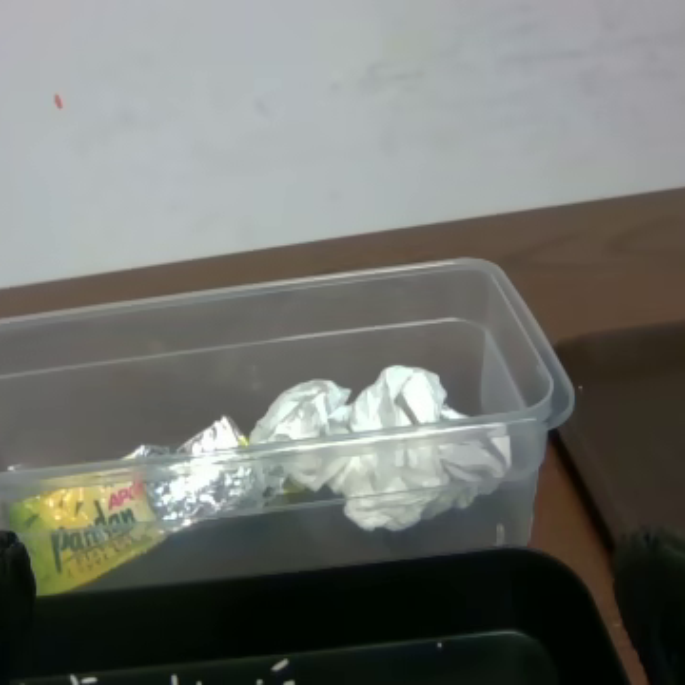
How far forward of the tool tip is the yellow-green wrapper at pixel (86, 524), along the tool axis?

4.4 inches

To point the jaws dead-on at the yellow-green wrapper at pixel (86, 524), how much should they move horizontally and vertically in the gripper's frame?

left by 3.5 inches, down by 3.8 inches

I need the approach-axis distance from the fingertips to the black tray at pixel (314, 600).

4.1 inches

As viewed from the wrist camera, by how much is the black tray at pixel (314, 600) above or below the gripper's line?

down by 5.0 inches

